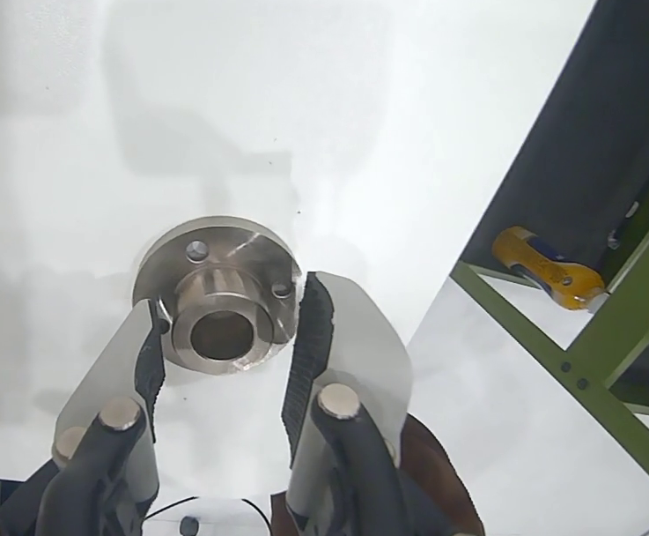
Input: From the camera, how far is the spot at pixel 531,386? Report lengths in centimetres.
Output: 116.7cm
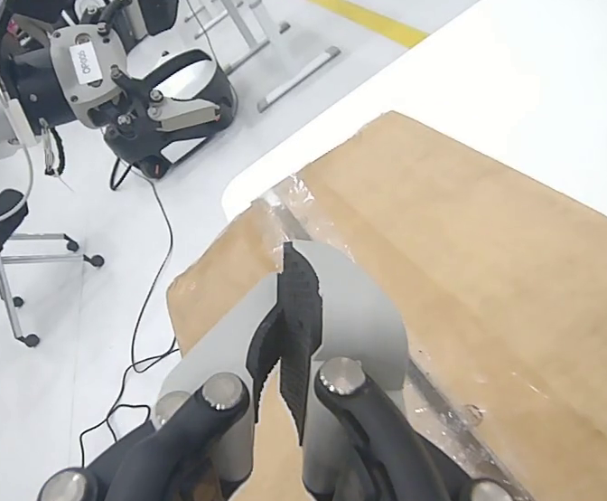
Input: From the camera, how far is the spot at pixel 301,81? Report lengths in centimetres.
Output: 218.3cm
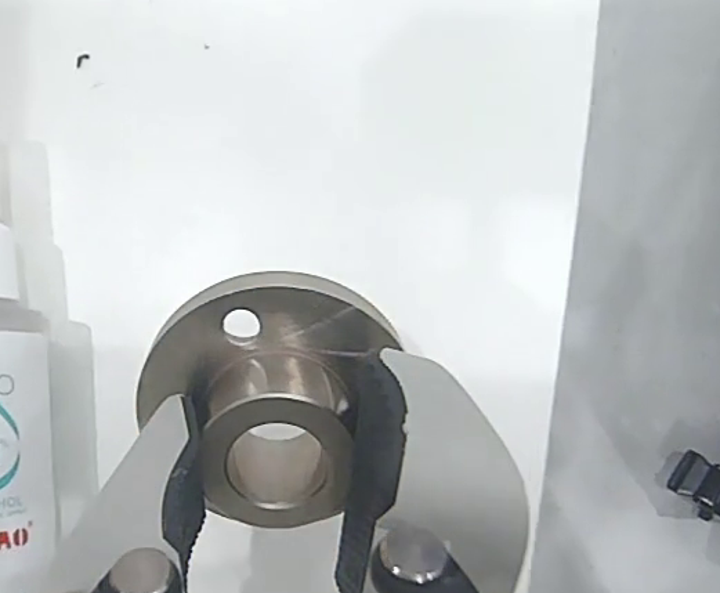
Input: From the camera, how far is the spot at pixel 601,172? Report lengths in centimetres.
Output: 81.6cm
